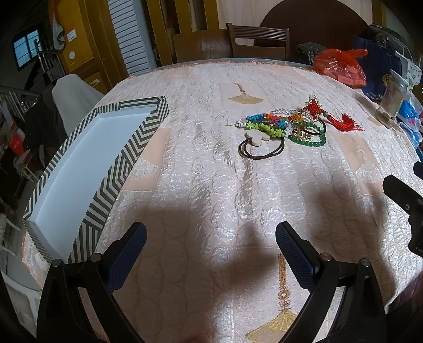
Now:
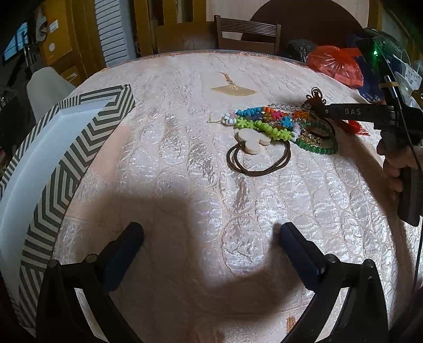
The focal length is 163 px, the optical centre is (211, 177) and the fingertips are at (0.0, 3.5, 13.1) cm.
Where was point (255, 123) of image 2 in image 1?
[259, 125]
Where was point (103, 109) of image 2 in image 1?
[148, 115]
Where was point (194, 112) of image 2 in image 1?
[216, 118]
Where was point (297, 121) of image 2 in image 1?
[291, 122]
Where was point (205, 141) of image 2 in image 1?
[224, 139]
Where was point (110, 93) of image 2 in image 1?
[149, 102]
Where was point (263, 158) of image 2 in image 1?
[264, 148]
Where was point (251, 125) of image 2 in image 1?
[256, 127]
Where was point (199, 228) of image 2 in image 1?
[221, 191]
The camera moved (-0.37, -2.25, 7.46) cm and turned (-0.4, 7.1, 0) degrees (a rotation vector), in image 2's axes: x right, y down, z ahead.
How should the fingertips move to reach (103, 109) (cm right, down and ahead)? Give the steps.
In image 1: (148, 115)
Lens distortion: too large to triangulate
Estimated depth ≈ 14.3 cm
Right of the camera ≈ -12.4 cm
Down from the camera ≈ -7.7 cm
From the fingertips = (right, down, depth) - fingertips = (-12.4, -7.7, 14.3) - (0.0, 3.5, 13.1) = (-12.4, -11.2, 1.2) cm
Between the fingers? no
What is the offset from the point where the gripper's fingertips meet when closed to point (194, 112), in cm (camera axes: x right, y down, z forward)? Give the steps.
In image 1: (216, 118)
Lens distortion: small
Corrected for the turn = (216, 118) rotated by (0.4, -7.1, 0) degrees = (196, 116)
Shift in y = 116 - 112 = 4 px, too small to triangulate
Estimated depth ≈ 19.5 cm
Right of the camera ≈ -2.2 cm
Down from the camera ≈ -8.3 cm
From the fingertips = (right, down, depth) - fingertips = (-2.2, -8.3, 19.5) - (0.0, 3.5, 13.1) = (-2.2, -11.8, 6.4) cm
Between the fingers? no
